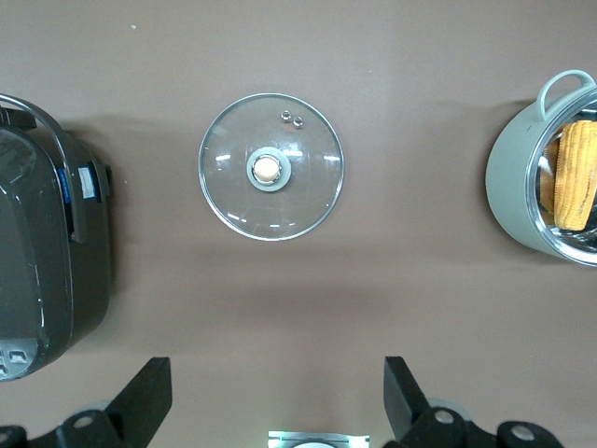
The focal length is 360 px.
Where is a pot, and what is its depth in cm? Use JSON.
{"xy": [508, 187], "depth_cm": 51.4}
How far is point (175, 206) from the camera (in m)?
0.616
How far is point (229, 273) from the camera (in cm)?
63.5
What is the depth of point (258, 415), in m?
0.684
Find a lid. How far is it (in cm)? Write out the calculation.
Location: (270, 168)
Opposite edges: (271, 93), (271, 240)
Apparent span = 240 - 93 = 147 px
True span ≈ 24.0 cm
Distance from the camera = focal length × true span / apparent span = 360 × 24.0 / 147 = 58.8 cm
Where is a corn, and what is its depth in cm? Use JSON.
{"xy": [574, 175], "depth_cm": 50.0}
